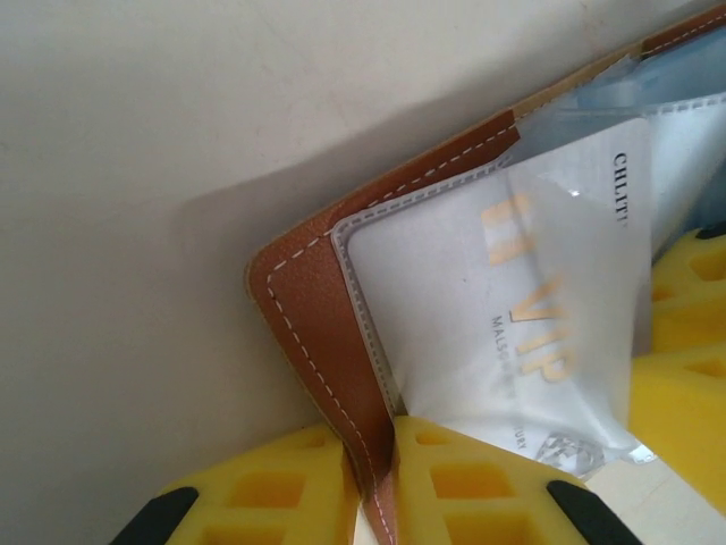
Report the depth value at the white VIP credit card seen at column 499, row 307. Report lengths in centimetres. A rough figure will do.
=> Estimated at 9cm.
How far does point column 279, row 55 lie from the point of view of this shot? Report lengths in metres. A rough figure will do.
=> Estimated at 0.07m.
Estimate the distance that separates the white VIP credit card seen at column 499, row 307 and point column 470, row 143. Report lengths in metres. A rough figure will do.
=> Roughly 0.03m.
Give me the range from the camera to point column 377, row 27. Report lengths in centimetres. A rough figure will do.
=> Approximately 7cm.
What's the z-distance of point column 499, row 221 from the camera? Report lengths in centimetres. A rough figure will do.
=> It's 8cm away.
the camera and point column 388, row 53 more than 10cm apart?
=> Nope
